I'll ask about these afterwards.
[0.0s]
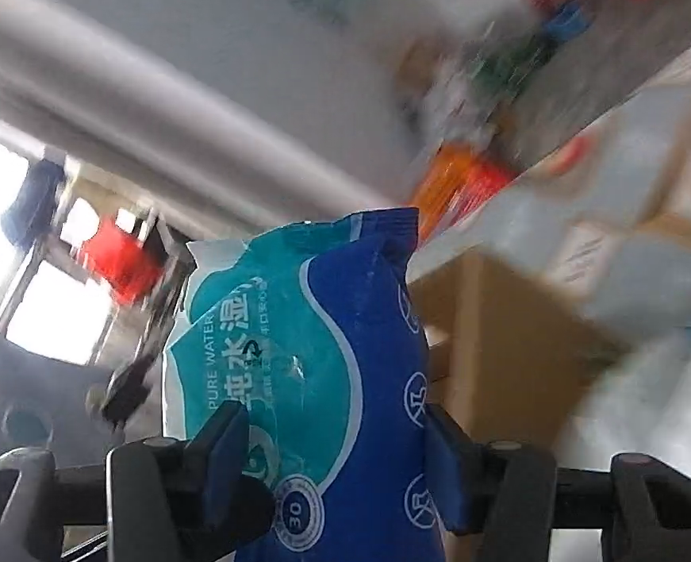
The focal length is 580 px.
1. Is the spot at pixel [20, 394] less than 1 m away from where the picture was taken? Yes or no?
No
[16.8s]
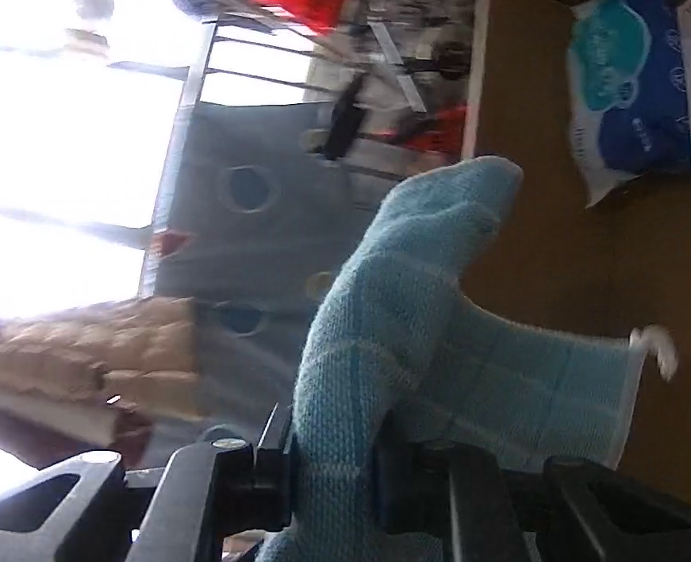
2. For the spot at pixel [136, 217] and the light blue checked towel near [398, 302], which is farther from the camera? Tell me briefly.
The spot at pixel [136, 217] is more distant.
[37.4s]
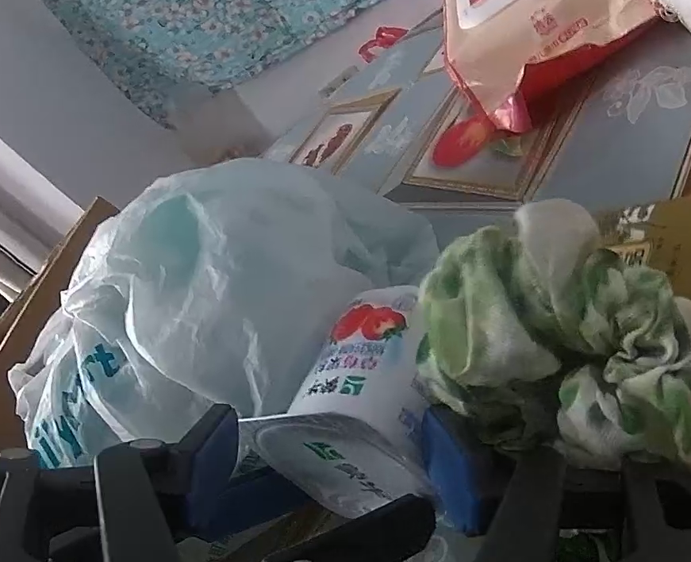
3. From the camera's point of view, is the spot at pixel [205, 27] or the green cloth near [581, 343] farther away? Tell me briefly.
The spot at pixel [205, 27], it's more distant.
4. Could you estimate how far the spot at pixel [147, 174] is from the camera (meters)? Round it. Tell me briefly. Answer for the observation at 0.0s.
I'd say 1.6 m.
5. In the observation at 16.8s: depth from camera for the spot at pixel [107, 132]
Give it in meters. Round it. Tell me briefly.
Depth: 2.5 m.
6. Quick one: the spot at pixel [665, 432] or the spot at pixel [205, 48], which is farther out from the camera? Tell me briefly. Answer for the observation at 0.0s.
The farther one is the spot at pixel [205, 48].
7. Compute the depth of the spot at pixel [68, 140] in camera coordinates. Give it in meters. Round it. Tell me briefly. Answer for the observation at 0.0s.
1.5 m.
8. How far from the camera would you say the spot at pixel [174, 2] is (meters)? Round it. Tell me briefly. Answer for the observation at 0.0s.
Its depth is about 1.5 m.
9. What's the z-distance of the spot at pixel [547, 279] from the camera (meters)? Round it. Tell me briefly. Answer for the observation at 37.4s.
Looks like 0.1 m.
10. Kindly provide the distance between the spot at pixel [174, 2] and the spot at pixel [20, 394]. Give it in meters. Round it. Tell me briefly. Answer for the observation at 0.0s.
approx 1.7 m
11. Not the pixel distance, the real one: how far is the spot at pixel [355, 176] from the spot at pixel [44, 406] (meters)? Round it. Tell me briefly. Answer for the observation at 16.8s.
About 1.5 m, straight-line.
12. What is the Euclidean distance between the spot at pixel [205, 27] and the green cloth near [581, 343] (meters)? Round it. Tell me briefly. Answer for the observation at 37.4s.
roughly 2.0 m
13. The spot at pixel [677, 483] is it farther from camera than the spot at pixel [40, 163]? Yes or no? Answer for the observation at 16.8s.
No
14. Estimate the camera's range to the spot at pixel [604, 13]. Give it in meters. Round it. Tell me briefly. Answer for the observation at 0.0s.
1.4 m.
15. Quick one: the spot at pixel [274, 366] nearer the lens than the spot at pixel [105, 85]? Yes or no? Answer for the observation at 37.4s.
Yes
